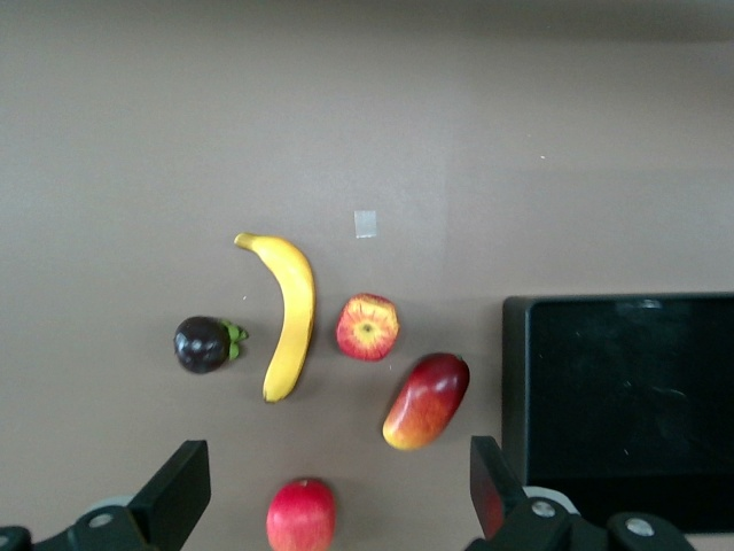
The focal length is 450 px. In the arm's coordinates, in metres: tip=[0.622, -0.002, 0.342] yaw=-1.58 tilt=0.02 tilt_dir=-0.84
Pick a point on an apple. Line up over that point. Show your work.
Apple: pixel (367, 325)
Where the gripper would land: (356, 320)
Offset right in the image ≈ 0.010 m
Offset up in the image ≈ -0.005 m
Image right, in the arm's axes = (cos(yaw), sin(yaw)) = (cos(-1.58), sin(-1.58)) = (-0.009, -1.000)
Image up, in the arm's axes = (-sin(yaw), cos(yaw)) = (1.000, -0.009)
Move = offset right · image right + offset up · image up = 0.010 · (-0.009, -1.000) + (-0.005) · (1.000, -0.009) = (-0.005, -0.010) m
New position = tip + move = (0.622, -0.002) + (-0.005, -0.010) = (0.617, -0.012) m
Distance to move = √((-0.005)² + (-0.010)²) = 0.011 m
Lined up already (within 0.02 m)? 0.011 < 0.02, so yes
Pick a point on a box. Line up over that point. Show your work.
Box: pixel (513, 380)
Where the gripper would land: (356, 320)
Offset right in the image ≈ 0.164 m
Offset up in the image ≈ -0.070 m
Image right, in the arm's axes = (cos(yaw), sin(yaw)) = (cos(-1.58), sin(-1.58)) = (-0.009, -1.000)
Image up, in the arm's axes = (-sin(yaw), cos(yaw)) = (1.000, -0.009)
Move = offset right · image right + offset up · image up = 0.164 · (-0.009, -1.000) + (-0.070) · (1.000, -0.009) = (-0.071, -0.163) m
New position = tip + move = (0.622, -0.002) + (-0.071, -0.163) = (0.551, -0.165) m
Distance to move = √((-0.071)² + (-0.163)²) = 0.178 m
Lined up already (within 0.02 m)? 0.178 ≥ 0.02, so no
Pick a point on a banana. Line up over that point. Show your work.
Banana: pixel (288, 317)
Where the gripper would land: (356, 320)
Offset right in the image ≈ -0.074 m
Offset up in the image ≈ 0.002 m
Image right, in the arm's axes = (cos(yaw), sin(yaw)) = (cos(-1.58), sin(-1.58)) = (-0.009, -1.000)
Image up, in the arm's axes = (-sin(yaw), cos(yaw)) = (1.000, -0.009)
Move = offset right · image right + offset up · image up = -0.074 · (-0.009, -1.000) + 0.002 · (1.000, -0.009) = (0.003, 0.074) m
New position = tip + move = (0.622, -0.002) + (0.003, 0.074) = (0.625, 0.072) m
Distance to move = √(0.003² + 0.074²) = 0.074 m
Lined up already (within 0.02 m)? 0.074 ≥ 0.02, so no
